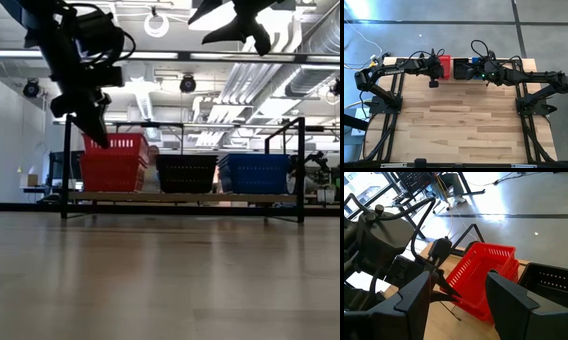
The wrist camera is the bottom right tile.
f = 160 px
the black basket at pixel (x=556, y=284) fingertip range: 304 mm
